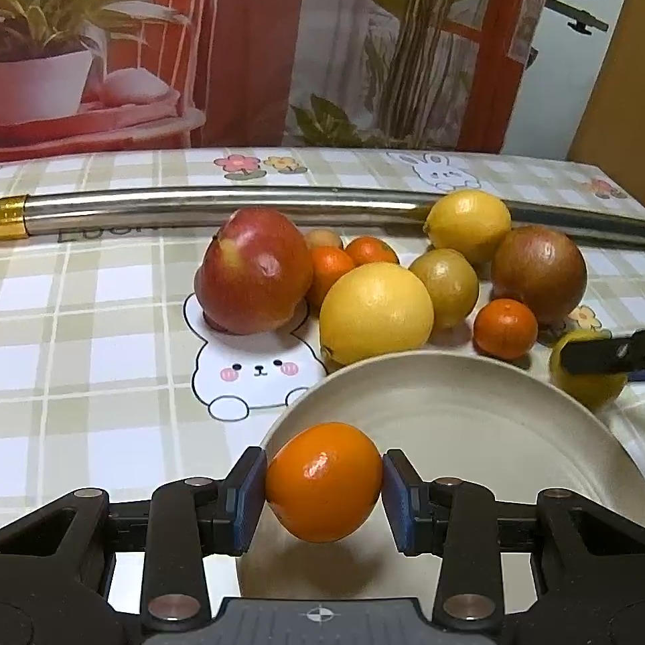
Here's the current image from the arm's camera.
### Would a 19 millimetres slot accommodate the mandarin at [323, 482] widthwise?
no

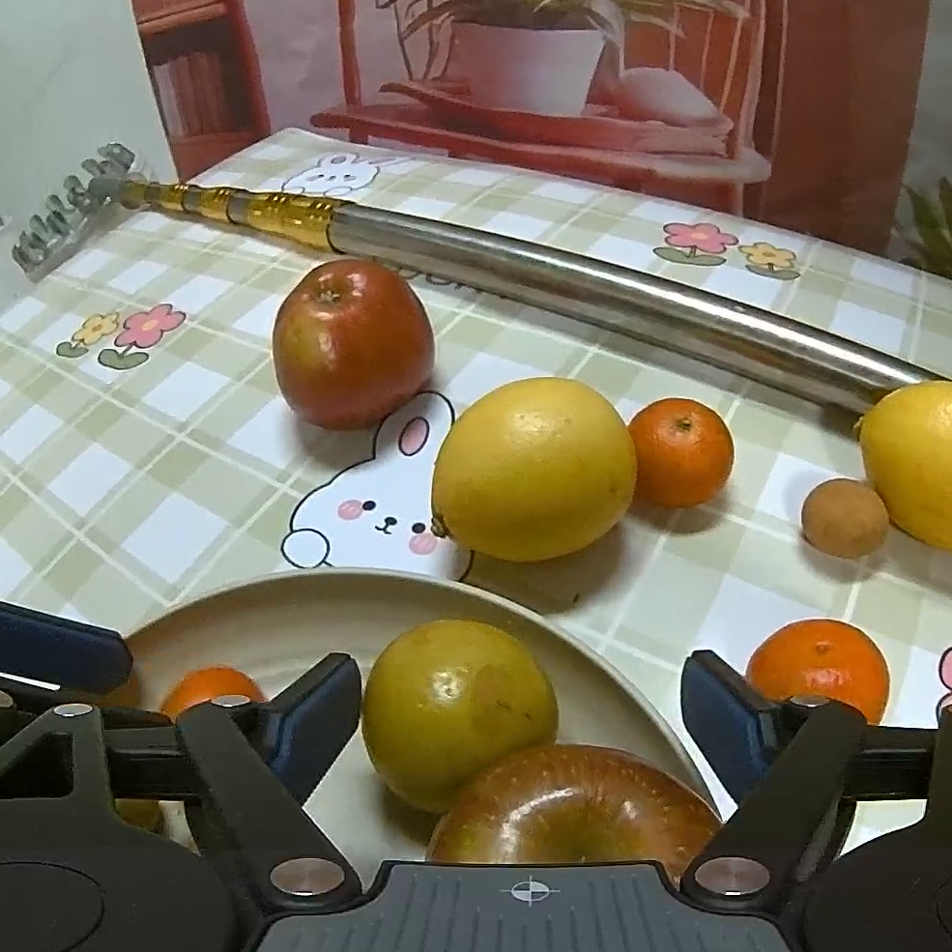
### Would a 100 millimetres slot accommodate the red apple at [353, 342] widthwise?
yes

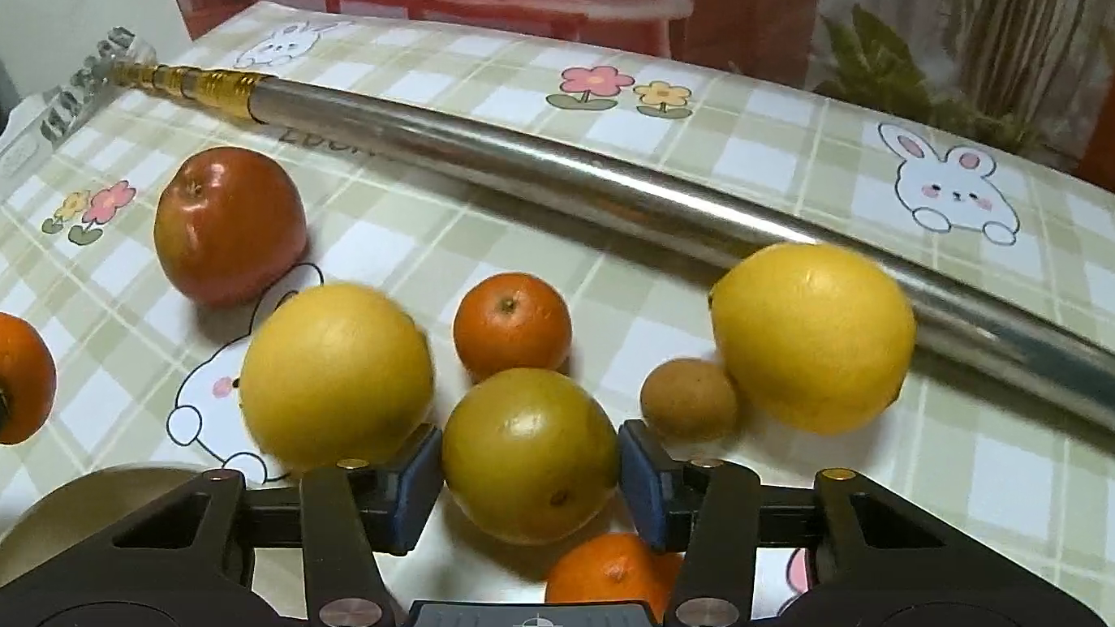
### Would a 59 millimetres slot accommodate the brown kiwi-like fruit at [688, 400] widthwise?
yes

